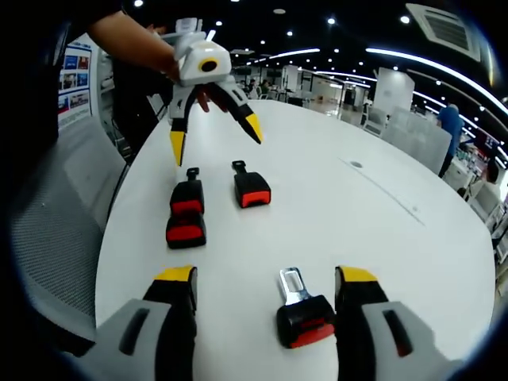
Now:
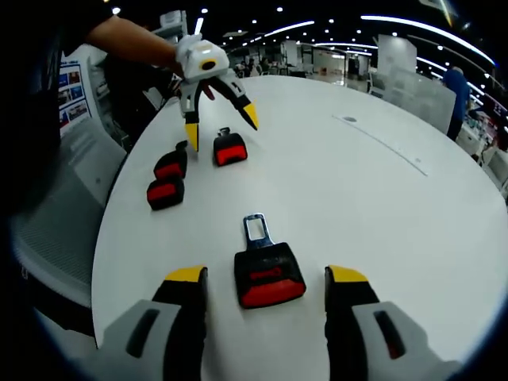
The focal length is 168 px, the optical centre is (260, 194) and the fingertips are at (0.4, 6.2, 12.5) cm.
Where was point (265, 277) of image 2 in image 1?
[310, 326]
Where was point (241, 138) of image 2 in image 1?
[265, 181]
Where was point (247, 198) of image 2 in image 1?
[275, 248]
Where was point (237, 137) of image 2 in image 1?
[261, 180]
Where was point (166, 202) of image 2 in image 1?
[188, 243]
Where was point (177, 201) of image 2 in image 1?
[200, 243]
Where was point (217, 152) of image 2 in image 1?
[243, 194]
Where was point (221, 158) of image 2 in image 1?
[245, 200]
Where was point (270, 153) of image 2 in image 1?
[287, 197]
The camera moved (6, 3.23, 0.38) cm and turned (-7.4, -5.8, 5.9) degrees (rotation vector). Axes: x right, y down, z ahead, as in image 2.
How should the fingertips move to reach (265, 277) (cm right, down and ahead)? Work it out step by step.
Same point in image 1: (310, 326)
Lens distortion: too large to triangulate
Estimated depth: about 10.2 cm
Right of the camera: about 0.3 cm
Down from the camera: about 5.5 cm
Offset = (right, down, depth) - fingertips = (0.3, 5.5, 10.2) - (0.4, 6.2, 12.5) = (-0.1, -0.7, -2.3) cm
Between the fingers? yes
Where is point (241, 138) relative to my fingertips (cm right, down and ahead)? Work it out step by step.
Same point in image 1: (265, 181)
Lens distortion: small
Without the rotation = (265, 181) rotated by (7.4, 5.8, -5.9) degrees = (280, 157)
Disparity in x = 280 - 241 = 39 px
Pixels from centre = 280 - 260 = 20 px
Depth = (focal length * move right - pixels from centre * move ahead) / disparity = (168 * 6 - 20 * 0.38) / 39 = (1008 - 7.6) / 39 = 1000.4 / 39 = 25.7 cm
Right of the camera: about -3.0 cm
Down from the camera: about -8.9 cm
Offset = (right, down, depth) - fingertips = (-3.0, -8.9, 25.7) - (0.4, 6.2, 12.5) = (-3.4, -15.1, 13.2) cm
Between the fingers? no
